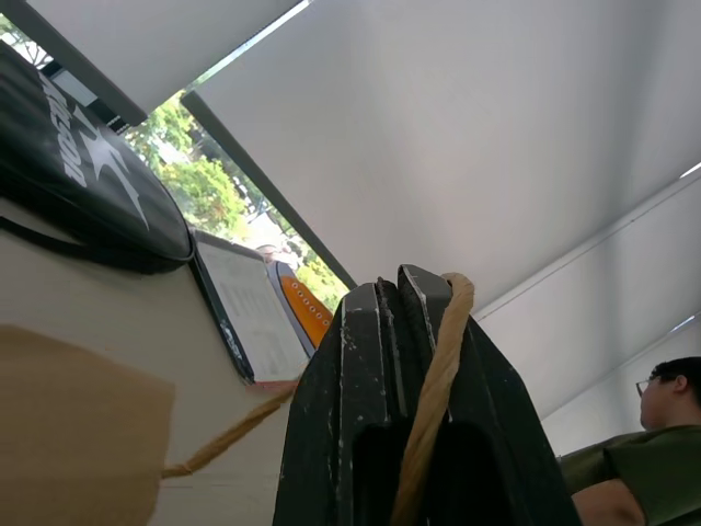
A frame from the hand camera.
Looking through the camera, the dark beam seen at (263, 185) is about 88.6 centimeters away.
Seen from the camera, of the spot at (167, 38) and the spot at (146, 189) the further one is the spot at (167, 38).
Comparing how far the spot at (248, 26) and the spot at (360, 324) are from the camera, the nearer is the spot at (360, 324).
